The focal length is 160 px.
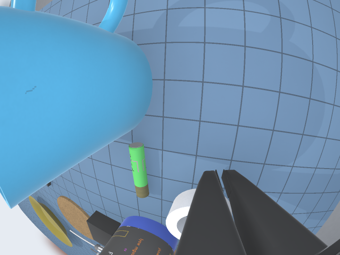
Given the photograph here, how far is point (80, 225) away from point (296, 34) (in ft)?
1.103

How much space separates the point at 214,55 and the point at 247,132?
49 millimetres

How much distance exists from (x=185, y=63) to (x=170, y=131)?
0.044 m

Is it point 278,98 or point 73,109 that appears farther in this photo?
point 278,98

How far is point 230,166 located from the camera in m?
0.095

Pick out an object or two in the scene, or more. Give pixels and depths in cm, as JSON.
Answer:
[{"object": "battery", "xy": [139, 169], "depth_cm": 10.4}, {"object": "block", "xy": [102, 227], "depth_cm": 13.9}, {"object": "coaster", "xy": [74, 215], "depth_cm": 18.3}, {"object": "plate", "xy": [50, 221], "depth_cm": 26.9}, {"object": "mug", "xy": [63, 93], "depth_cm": 3.5}, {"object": "screwdriver", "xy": [96, 246], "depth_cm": 19.4}]

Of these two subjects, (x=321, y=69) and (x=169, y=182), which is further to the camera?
(x=169, y=182)

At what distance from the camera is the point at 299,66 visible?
64mm

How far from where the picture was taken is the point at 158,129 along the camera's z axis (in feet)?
0.334

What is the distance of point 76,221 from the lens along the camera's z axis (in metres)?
0.189

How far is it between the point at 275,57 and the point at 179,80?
0.059 metres

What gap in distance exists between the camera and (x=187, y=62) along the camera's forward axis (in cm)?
8.4

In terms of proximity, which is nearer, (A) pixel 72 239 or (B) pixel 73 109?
(B) pixel 73 109

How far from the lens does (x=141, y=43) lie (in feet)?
0.290

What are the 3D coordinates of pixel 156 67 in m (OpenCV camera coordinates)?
(-0.008, -0.037, 0.090)

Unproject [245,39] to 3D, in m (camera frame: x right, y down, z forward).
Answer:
(0.042, -0.049, 0.071)

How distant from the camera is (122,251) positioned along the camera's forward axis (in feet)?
0.308

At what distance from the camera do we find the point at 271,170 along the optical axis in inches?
3.42
